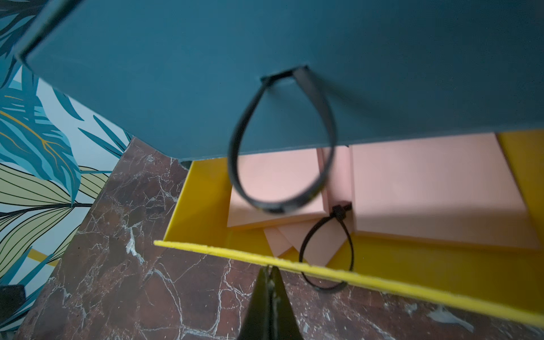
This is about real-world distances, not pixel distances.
**how far between the spot at (124, 13) and the spot at (251, 308)**
~9.2 centimetres.

**How far would I have to move to get from the spot at (201, 184) to the spot at (488, 124) in a straight line?**
~15.0 centimetres.

**Tell me the distance from the viewpoint to the spot at (70, 152).**
~48.9 centimetres.

